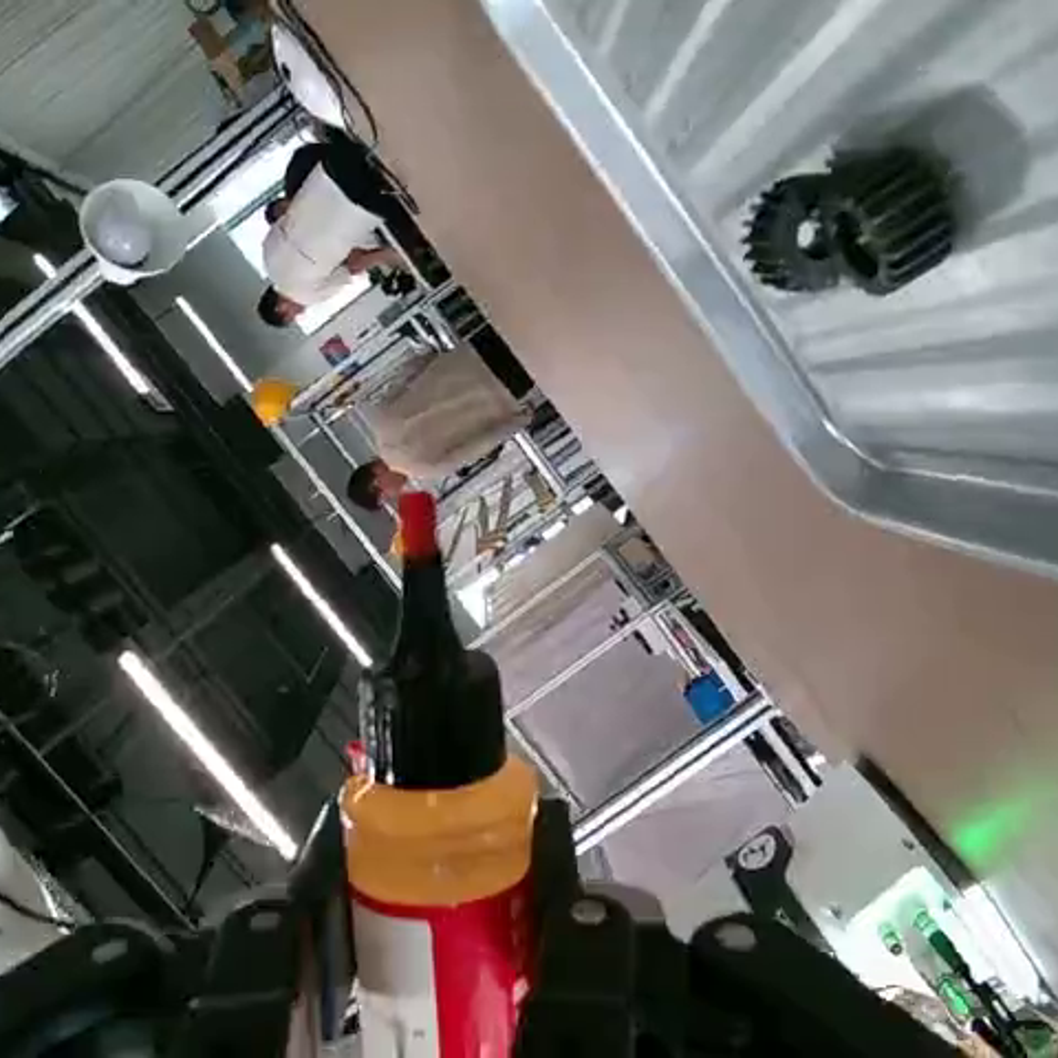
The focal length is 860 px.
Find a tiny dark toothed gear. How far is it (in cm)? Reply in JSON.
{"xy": [790, 254], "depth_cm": 16.1}
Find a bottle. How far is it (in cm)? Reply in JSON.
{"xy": [441, 810], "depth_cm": 12.4}
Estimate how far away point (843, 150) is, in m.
0.15
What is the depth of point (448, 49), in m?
0.38
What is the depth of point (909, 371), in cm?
18.4
